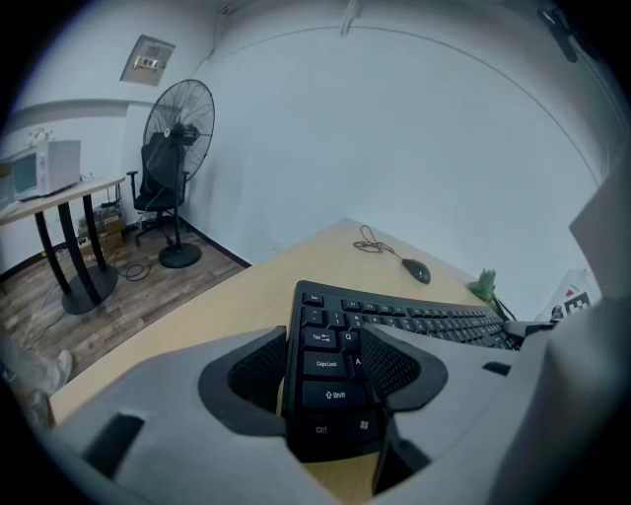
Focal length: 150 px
**Which is the far one, point [359, 185] or point [254, 202]?
[A] point [254, 202] [B] point [359, 185]**
A

**Answer this for the image: point [425, 169] closer to the camera than point [244, 150]?
[A] No [B] Yes**
B

**From the viewpoint of this shot, is point [390, 192] under 2000 millimeters away?
[A] No [B] Yes**
B

